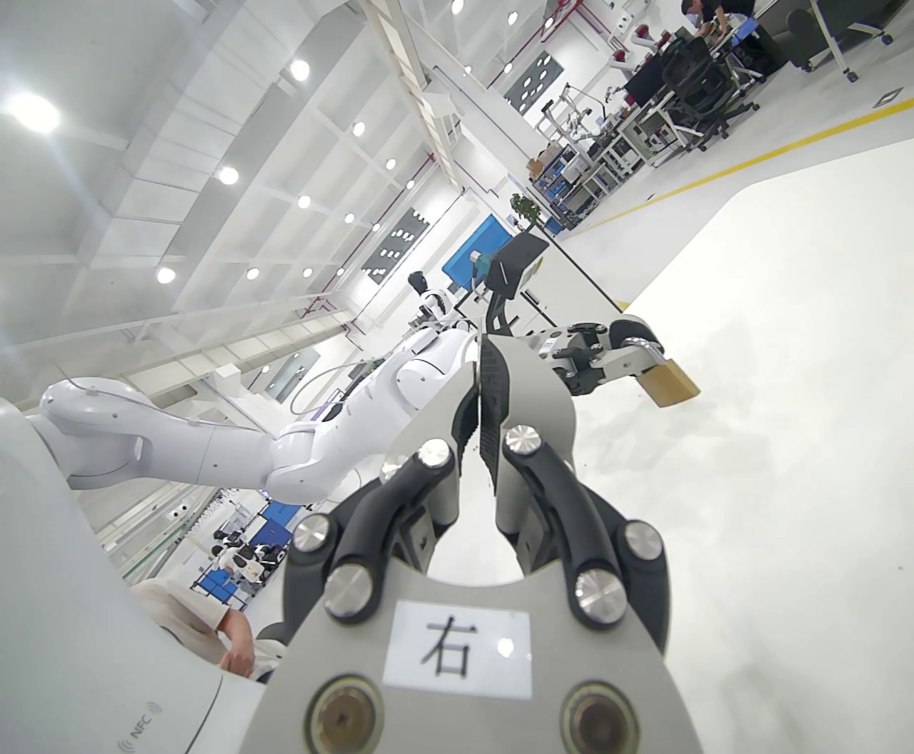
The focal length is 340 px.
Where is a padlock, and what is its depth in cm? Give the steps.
Location: (668, 384)
Edge pixels: (653, 367), (683, 402)
Apparent size = sqrt((683 - 653)^2 + (402 - 367)^2) = 46 px
True size ≈ 4.1 cm
Depth = focal length * true size / apparent size = 340 * 4.1 / 46 = 30.3 cm
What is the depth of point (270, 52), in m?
2.780
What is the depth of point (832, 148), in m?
1.645
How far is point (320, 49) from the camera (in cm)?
319.7
